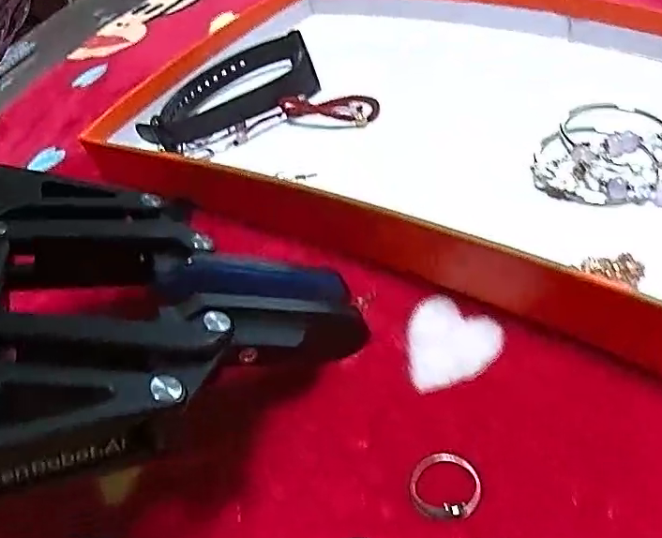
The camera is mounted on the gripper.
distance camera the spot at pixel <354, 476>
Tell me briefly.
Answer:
I'd estimate 14.4cm.
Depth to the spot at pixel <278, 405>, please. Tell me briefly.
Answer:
That's 16.6cm.
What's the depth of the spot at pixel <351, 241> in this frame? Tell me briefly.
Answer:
18.9cm.
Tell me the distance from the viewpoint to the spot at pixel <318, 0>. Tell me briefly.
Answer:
Looks like 36.5cm.
